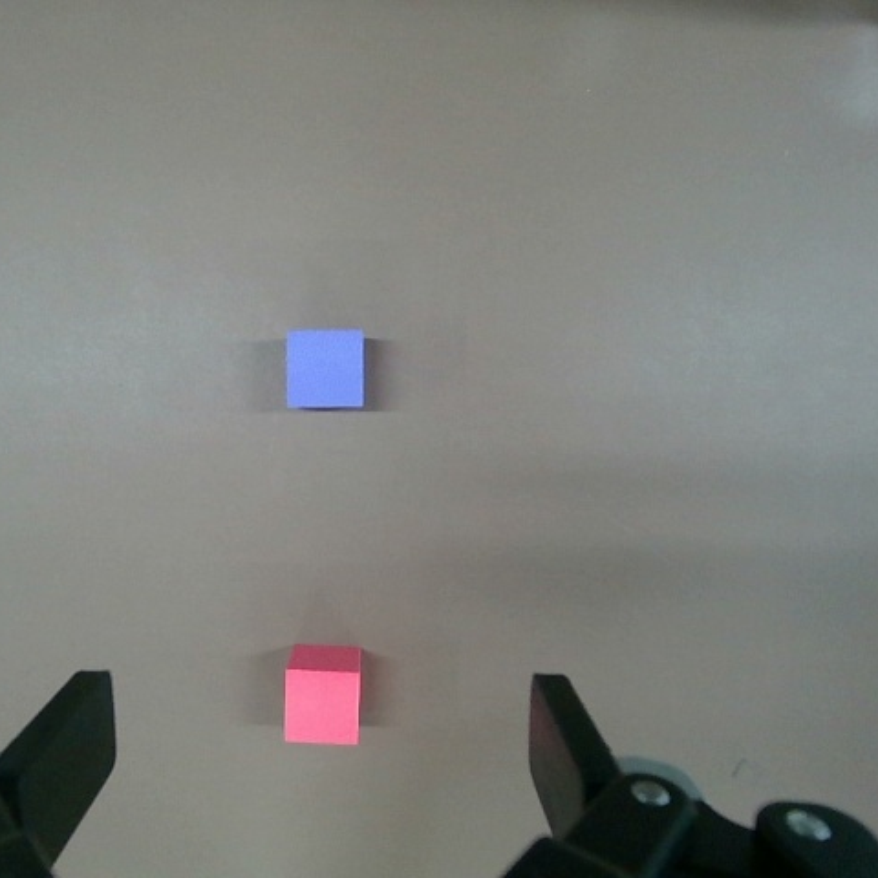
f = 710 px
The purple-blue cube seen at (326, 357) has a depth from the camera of 22.0 inches.
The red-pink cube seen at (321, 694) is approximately 2.4 inches in width.
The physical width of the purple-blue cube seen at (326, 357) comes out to 2.3 inches.
